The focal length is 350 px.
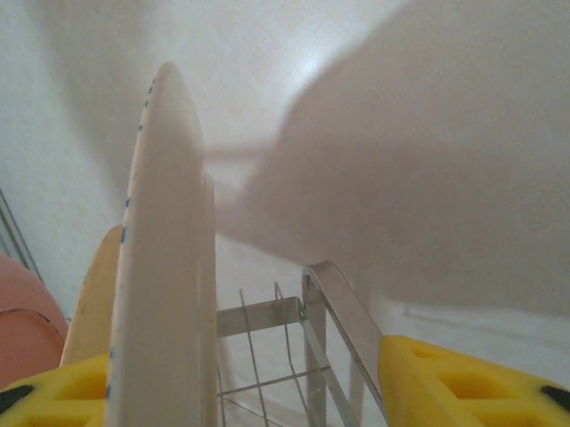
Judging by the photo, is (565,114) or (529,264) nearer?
(565,114)

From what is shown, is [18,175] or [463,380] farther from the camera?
[18,175]

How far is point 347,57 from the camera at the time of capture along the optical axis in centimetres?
26.3

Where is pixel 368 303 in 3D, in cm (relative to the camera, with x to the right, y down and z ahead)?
(8.7, 9.1, 36.6)

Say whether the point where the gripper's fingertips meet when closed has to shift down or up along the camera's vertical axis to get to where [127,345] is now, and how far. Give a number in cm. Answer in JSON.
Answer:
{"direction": "up", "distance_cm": 1.8}

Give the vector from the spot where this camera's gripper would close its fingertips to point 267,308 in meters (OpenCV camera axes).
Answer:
(-0.016, 0.046, 0.219)

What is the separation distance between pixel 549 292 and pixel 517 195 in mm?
87

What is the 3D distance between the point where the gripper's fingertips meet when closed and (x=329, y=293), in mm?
148

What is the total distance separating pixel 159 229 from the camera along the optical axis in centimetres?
6.3

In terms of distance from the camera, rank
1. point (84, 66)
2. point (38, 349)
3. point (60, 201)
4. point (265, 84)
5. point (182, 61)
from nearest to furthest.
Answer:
point (38, 349) → point (265, 84) → point (182, 61) → point (84, 66) → point (60, 201)

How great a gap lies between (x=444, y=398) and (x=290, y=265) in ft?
1.095

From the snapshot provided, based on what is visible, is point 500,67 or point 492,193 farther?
point 492,193

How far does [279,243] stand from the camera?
385mm

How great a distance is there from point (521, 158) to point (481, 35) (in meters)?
0.088

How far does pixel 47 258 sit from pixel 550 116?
2.856 feet

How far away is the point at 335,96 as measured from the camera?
0.922 ft

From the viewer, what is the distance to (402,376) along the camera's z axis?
0.074 m

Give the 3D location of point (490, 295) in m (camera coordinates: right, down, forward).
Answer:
(0.176, 0.068, 0.298)

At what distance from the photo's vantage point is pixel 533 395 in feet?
0.199

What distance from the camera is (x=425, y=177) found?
0.911ft

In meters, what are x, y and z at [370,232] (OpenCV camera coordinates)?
(0.079, 0.015, 0.325)

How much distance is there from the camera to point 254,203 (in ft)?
1.230

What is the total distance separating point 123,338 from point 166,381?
1.7 centimetres

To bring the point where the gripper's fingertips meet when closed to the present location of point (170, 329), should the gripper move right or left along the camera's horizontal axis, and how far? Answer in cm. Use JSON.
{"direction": "left", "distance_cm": 2.1}

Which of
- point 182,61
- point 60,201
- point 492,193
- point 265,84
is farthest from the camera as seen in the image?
point 60,201

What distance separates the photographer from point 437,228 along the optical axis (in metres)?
0.292

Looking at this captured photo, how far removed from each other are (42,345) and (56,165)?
17.84 inches
